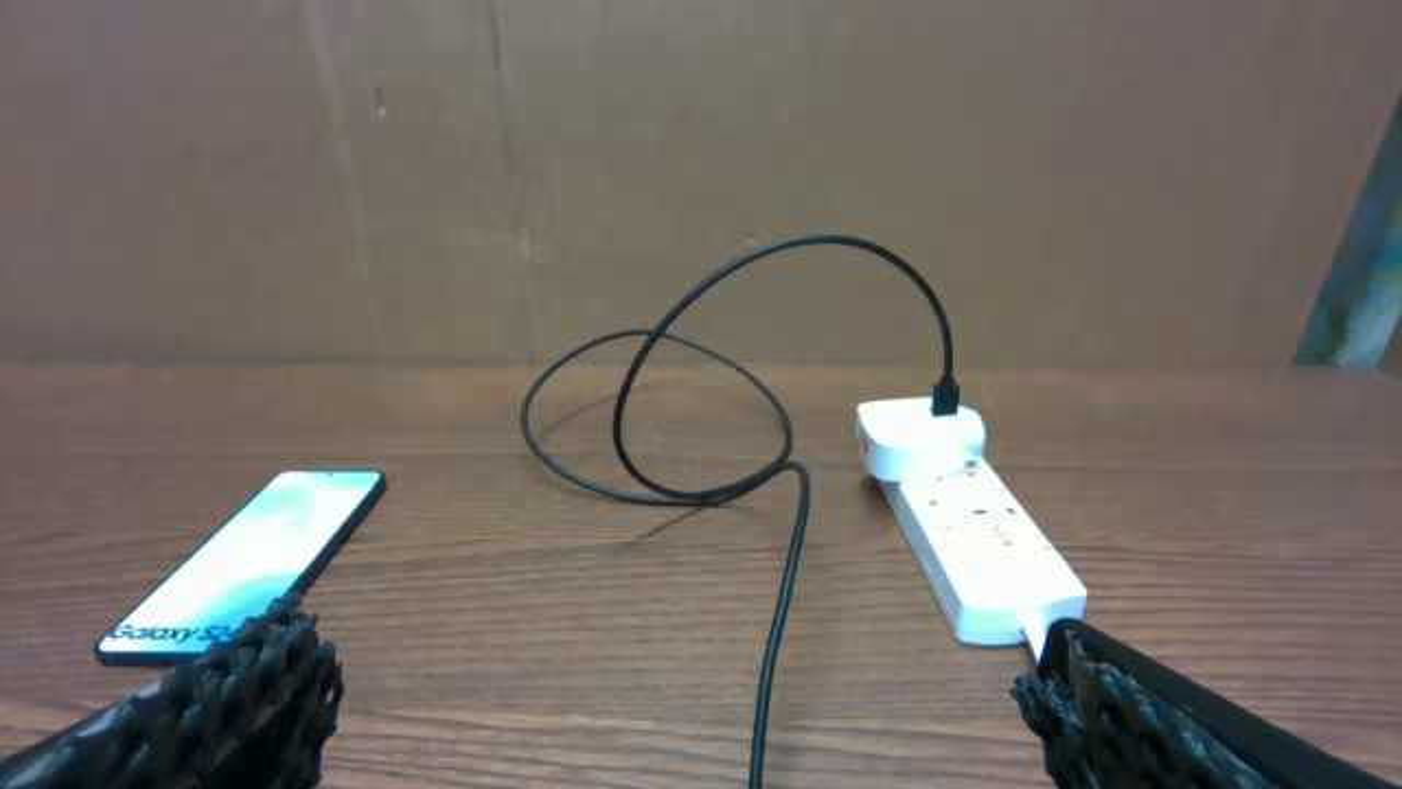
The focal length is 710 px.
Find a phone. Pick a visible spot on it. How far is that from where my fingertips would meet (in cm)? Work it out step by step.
Where the fingertips would meet: at (693, 652), depth ~ 9.5 cm
Phone: at (244, 564), depth ~ 38.4 cm
Ahead = object depth - fingertip depth = 38.4 - 9.5 = 28.9 cm
Right of the fingertips ~ -24.5 cm
Down from the fingertips ~ 5.9 cm
Straight-line distance = sqrt(ahead**2 + right**2 + down**2) = sqrt(28.9**2 + (-24.5)**2 + 5.9**2) = 38.3 cm
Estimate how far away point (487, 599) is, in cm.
36.8
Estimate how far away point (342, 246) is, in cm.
60.9
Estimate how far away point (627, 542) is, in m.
0.408
